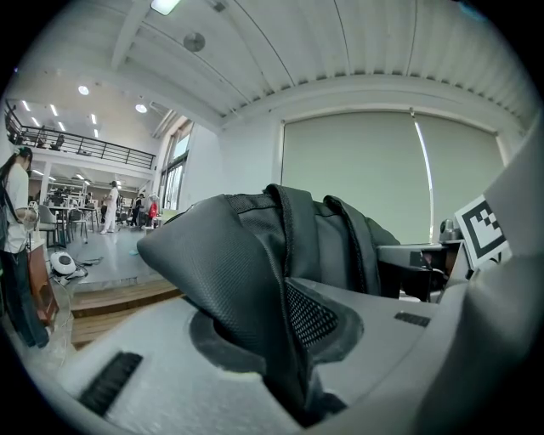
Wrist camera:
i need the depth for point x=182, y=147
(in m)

~3.588 m

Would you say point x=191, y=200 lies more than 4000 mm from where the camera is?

no

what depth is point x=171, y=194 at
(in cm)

~367.8 cm

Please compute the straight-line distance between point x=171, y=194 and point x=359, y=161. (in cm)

~507.2 cm

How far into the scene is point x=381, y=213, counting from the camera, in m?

~1.075 m

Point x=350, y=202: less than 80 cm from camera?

no

